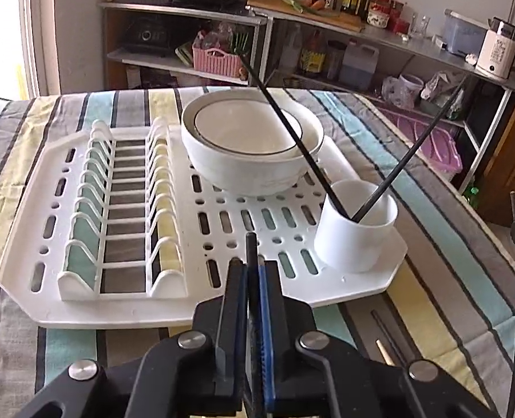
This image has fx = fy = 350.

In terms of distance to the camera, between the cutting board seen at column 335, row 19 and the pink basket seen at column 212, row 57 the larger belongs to the pink basket.
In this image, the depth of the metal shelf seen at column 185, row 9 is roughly 45.8 inches.
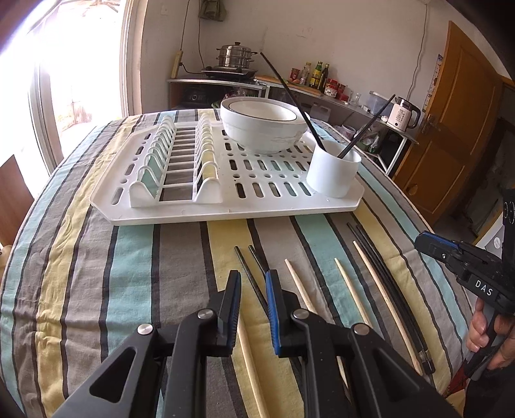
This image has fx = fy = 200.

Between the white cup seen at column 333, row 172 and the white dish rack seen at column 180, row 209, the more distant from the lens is the white cup.
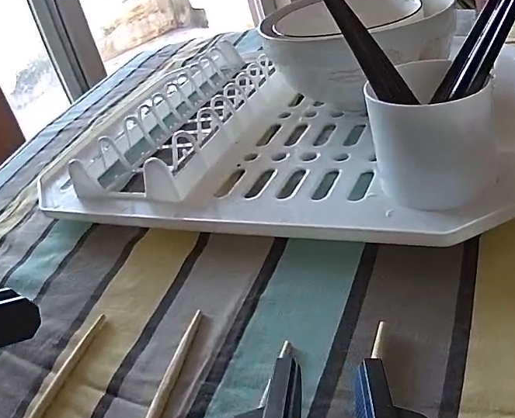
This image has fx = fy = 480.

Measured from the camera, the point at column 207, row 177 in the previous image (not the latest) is 8.7 inches away.
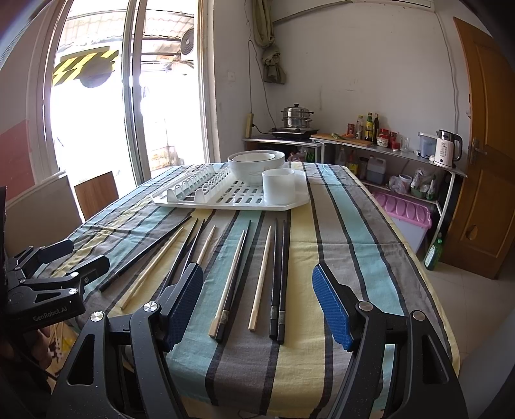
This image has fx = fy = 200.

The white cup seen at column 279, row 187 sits 15.2 inches from the camera.
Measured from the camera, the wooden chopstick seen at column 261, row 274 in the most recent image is 9.8 inches away.
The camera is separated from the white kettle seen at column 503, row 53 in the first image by 39.4 inches.
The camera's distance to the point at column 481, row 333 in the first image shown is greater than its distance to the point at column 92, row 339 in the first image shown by 1.9 inches.
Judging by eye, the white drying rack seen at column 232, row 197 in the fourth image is 18.3 inches from the camera.
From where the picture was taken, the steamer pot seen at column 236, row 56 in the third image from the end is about 39.9 inches away.
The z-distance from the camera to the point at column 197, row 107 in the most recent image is 58.3 inches.
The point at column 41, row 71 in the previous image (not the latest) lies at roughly 48.1 inches from the camera.
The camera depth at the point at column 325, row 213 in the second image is 10.0 inches.
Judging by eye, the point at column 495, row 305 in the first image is 12.6 inches from the camera.
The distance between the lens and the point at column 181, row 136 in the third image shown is 16.0 inches.
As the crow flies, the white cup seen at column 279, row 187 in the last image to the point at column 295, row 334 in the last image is 11.0 inches.
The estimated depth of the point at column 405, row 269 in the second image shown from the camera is 8.3 inches.
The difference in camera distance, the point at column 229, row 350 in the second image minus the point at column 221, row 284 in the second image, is -3.9 inches.
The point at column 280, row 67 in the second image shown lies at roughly 48.6 inches from the camera.
